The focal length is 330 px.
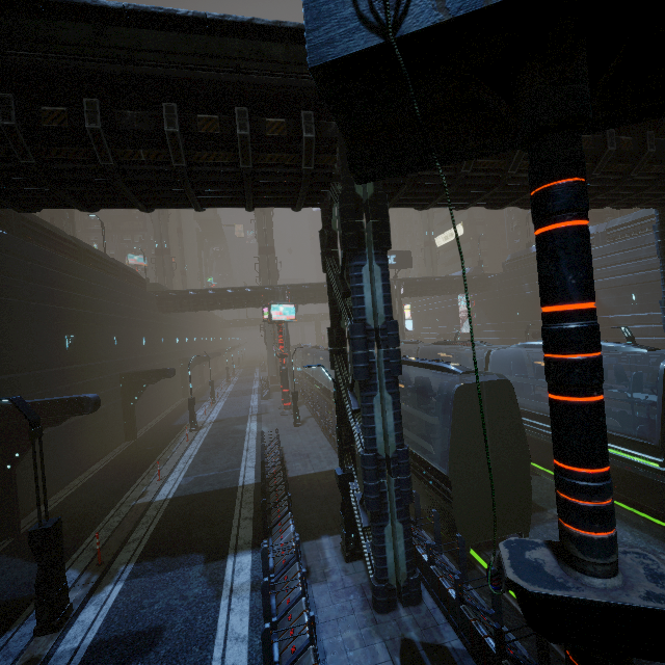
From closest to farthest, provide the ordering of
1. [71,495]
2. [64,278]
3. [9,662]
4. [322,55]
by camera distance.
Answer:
[322,55] → [9,662] → [71,495] → [64,278]

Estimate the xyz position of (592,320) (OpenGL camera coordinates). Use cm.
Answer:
(143, 7, -183)

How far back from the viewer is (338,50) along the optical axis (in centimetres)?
184

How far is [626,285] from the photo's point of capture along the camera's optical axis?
26938 mm

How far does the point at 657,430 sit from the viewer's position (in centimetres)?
1027

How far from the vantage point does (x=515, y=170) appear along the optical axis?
8516 millimetres

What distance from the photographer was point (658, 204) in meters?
12.1

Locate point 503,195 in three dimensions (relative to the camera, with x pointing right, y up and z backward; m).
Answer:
(5.07, 4.05, -9.86)

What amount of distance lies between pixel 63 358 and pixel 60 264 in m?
5.05

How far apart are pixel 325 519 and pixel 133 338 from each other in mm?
23560

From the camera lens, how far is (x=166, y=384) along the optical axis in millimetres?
35156

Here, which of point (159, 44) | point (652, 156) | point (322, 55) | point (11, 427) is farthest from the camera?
point (11, 427)

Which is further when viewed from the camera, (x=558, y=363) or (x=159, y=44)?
(x=159, y=44)

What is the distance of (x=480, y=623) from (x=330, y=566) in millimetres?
4224

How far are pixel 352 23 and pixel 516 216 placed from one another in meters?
59.6

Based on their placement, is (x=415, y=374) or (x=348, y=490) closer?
(x=348, y=490)

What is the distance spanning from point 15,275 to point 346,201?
15646 millimetres

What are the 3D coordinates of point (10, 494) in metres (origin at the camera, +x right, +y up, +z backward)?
(-11.85, -5.95, -12.25)

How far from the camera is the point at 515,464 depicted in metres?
10.0

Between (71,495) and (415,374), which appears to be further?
(415,374)

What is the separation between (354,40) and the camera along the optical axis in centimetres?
181

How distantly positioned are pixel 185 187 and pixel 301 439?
16884mm

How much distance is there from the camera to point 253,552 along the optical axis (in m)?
10.3
